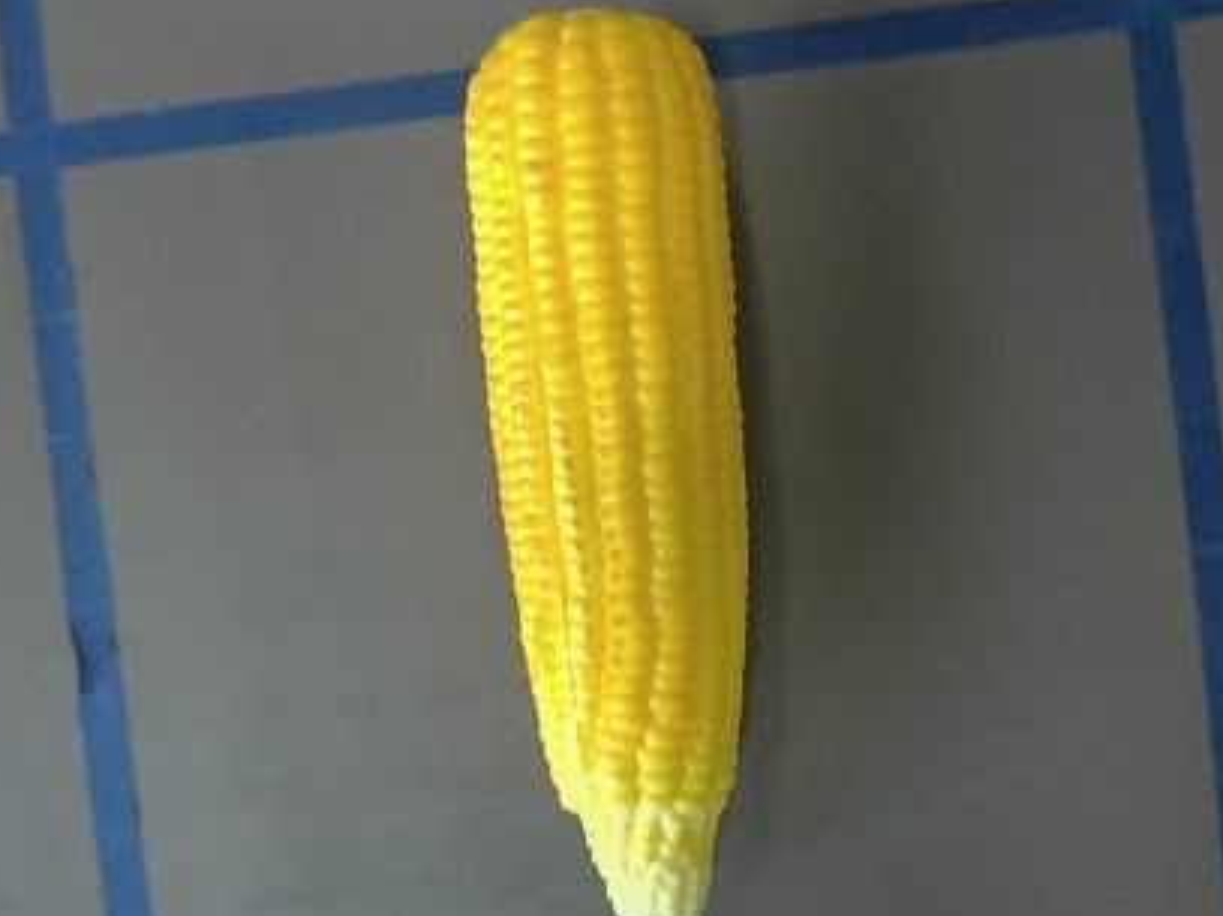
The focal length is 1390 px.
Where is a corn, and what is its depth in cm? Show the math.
Location: (593, 154)
Endpoints: (499, 495), (744, 473)
Apparent size = sqrt((744 - 499)^2 + (495 - 473)^2) = 246 px
Physical size: about 4.8 cm
Depth = focal length * physical size / apparent size = 1390 * 4.8 / 246 = 27.1 cm
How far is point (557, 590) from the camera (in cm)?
26.2
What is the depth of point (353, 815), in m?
0.300
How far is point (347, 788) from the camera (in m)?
0.300
